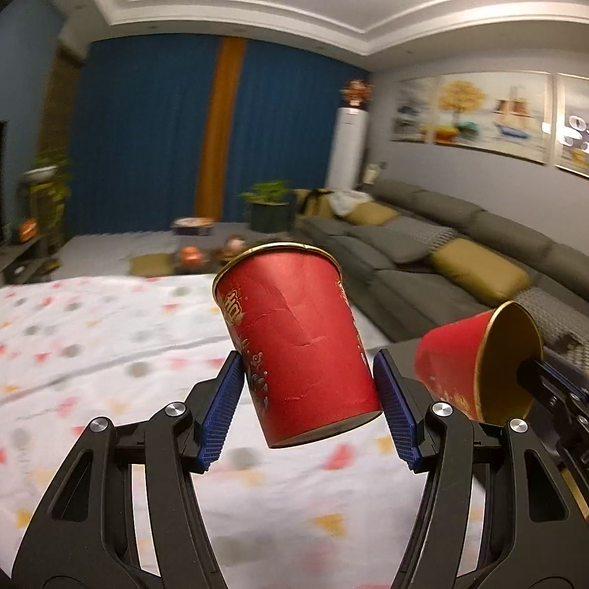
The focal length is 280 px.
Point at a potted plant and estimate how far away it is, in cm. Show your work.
Location: (268, 207)
Opposite edges: (250, 210), (288, 205)
Size in pixels = √((288 - 250)² + (210 - 205)²) = 38 px
Actual size ≈ 18.5 cm
Distance from the camera = focal length × actual size / size in pixels = 280 × 18.5 / 38 = 136.3 cm
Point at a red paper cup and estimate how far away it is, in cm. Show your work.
Location: (281, 299)
Opposite edges: (242, 357), (354, 322)
Size in pixels = √((354 - 242)² + (357 - 322)²) = 117 px
Actual size ≈ 4.8 cm
Distance from the camera = focal length × actual size / size in pixels = 280 × 4.8 / 117 = 11.5 cm
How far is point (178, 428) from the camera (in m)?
0.065
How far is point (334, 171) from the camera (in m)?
3.086
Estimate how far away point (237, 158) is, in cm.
278.2
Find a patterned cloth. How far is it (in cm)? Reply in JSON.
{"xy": [434, 236], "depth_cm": 178.1}
